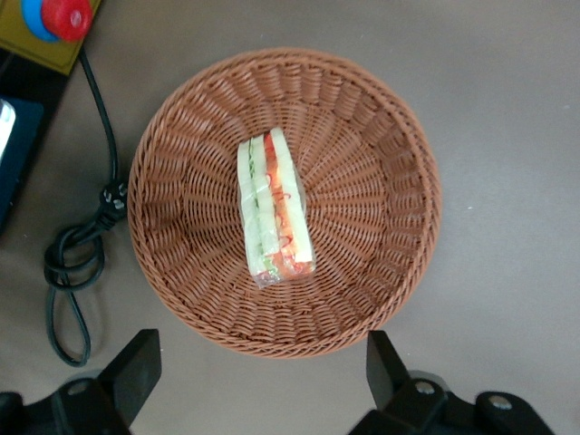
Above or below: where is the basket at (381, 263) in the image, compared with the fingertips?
above
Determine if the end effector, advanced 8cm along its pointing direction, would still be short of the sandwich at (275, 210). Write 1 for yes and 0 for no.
1
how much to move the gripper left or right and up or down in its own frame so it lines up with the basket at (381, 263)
10.6cm to the right / 2.5cm down
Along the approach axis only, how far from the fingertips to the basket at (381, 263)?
20.3cm
